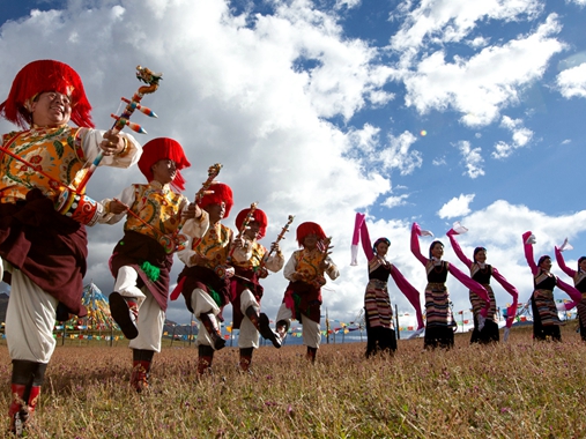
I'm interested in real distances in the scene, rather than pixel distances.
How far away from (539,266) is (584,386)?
7.47m

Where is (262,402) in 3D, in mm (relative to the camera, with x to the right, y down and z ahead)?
(-189, 1148, 2925)

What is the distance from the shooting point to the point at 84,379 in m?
5.05

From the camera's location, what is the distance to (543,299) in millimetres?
9494

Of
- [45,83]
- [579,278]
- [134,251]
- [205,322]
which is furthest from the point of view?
[579,278]

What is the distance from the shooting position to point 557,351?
488cm

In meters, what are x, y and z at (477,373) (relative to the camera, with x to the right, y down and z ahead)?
(1.43, 1.19, 3.66)

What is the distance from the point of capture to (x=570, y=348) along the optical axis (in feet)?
17.4

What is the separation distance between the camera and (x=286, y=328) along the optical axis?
21.3ft

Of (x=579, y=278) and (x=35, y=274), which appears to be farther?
(x=579, y=278)

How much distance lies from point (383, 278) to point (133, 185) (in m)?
4.08

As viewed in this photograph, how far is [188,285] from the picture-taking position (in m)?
5.22

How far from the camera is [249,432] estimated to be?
7.98 feet

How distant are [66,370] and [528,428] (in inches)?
231

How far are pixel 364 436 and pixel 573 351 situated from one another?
11.2ft

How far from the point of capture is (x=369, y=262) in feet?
23.4

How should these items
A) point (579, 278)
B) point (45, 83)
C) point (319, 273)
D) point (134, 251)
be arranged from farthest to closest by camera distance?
1. point (579, 278)
2. point (319, 273)
3. point (134, 251)
4. point (45, 83)

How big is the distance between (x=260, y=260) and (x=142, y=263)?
7.83ft

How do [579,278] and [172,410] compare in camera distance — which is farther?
[579,278]

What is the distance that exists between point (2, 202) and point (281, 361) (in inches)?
172

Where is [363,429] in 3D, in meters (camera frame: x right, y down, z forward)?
(0.36, 1.06, 2.38)

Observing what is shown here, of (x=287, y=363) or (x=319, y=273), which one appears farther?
(x=319, y=273)

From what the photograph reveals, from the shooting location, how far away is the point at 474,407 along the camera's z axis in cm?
259
